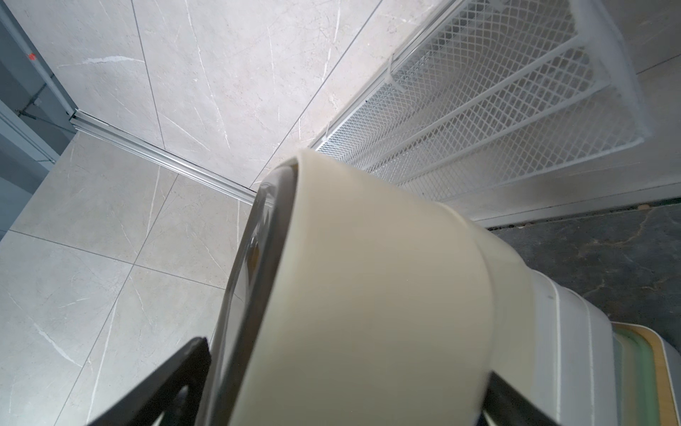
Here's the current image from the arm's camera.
Give me the depth of pixel (200, 119).
Answer:
50.1 cm
What's the depth of pixel (158, 53) in this frame?
Answer:
37.1 cm
Pixel (71, 206) and pixel (592, 331): which one is nearer to the camera?
Answer:
Pixel (592, 331)
Distance from pixel (592, 331) to pixel (71, 206)?
Answer:
94.6 cm
I'd like the distance from the camera to pixel (545, 380).
Answer:
15.4 cm
